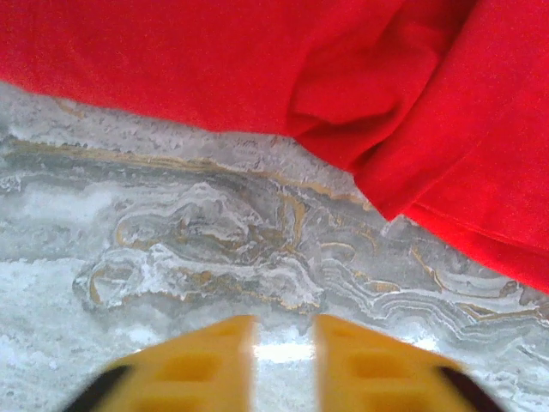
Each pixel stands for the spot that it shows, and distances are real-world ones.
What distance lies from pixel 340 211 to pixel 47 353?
0.452 ft

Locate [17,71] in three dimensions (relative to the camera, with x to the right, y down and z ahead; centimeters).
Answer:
(-9.3, -4.8, 11.8)

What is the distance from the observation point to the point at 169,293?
0.143 m

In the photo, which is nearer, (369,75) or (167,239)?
(369,75)

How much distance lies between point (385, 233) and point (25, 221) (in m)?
0.150

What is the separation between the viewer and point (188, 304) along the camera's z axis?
0.144 m

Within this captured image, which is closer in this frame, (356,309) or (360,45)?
(360,45)

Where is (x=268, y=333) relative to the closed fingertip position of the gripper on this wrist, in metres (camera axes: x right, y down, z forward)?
(-0.006, 0.022, 0.057)

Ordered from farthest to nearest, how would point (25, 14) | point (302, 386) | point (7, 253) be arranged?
point (302, 386) > point (7, 253) > point (25, 14)

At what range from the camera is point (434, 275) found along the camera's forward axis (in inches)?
6.13

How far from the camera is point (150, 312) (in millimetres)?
143

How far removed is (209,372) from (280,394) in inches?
3.91

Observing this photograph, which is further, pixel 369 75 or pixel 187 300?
pixel 187 300

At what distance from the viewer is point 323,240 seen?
0.484 feet

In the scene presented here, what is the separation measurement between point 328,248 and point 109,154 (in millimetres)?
98

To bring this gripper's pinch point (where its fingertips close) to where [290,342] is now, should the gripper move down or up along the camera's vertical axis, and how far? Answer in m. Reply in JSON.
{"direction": "down", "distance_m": 0.027}

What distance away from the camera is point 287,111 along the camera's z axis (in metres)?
0.112

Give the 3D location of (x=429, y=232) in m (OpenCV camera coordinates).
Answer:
(0.069, 0.012, 0.153)

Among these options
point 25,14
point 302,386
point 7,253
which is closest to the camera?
point 25,14

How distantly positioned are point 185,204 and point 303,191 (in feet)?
0.162

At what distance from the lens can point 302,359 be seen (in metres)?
0.153

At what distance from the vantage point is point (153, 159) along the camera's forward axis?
0.135 metres

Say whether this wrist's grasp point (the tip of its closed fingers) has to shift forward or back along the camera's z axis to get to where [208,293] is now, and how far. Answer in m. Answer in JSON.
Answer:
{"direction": "forward", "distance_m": 0.052}

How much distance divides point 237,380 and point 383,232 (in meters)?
0.107

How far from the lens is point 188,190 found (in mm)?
139

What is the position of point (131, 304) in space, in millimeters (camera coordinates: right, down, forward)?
(-62, 41, 142)

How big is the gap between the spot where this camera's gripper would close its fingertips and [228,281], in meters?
0.057
